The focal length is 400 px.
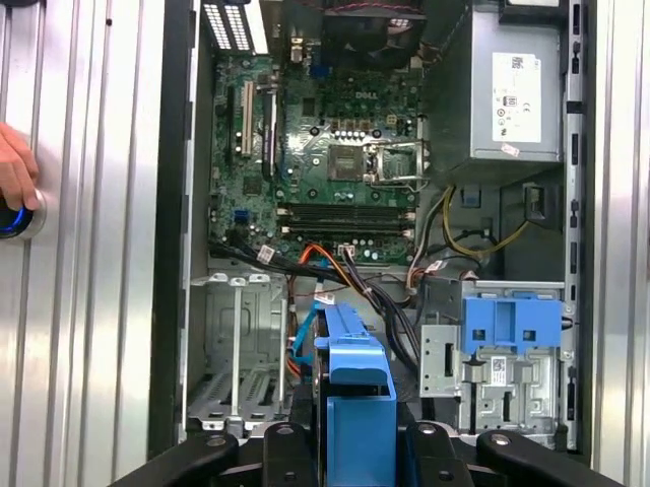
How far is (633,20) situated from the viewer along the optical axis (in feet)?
1.071

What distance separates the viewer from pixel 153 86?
0.495 metres

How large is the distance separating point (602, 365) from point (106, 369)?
519mm

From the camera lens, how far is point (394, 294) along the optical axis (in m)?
0.486

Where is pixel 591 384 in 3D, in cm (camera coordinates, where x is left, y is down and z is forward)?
(-22.2, 11.2, 32.8)

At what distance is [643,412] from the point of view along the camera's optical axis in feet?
1.052

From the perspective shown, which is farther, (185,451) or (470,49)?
(470,49)

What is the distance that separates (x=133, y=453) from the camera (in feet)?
1.600

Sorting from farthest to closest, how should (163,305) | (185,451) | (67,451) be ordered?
1. (67,451)
2. (163,305)
3. (185,451)

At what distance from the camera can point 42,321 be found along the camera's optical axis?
1.586 feet

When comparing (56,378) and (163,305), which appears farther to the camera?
(56,378)

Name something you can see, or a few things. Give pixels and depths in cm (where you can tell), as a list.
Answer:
- blue button (12,217)
- motherboard (325,152): 48.2 cm
- empty metal drive cage (239,346)
- slatted table (92,305): 48.6 cm

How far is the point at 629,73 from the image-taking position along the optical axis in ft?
1.063

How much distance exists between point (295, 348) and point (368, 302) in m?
0.096

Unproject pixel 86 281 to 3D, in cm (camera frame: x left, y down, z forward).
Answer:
(28.7, 4.1, 48.7)

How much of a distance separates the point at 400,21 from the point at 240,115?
21.0cm

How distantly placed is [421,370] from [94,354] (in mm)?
390

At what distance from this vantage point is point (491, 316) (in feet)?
1.080
